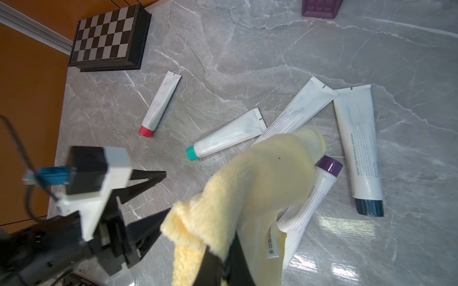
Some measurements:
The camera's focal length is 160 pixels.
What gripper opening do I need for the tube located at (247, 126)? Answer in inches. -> That'd be about 1.5 inches.
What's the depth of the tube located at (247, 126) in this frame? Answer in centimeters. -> Roughly 30.0 centimeters from the viewpoint.
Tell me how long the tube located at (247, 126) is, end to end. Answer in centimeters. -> Around 15.9 centimeters long.
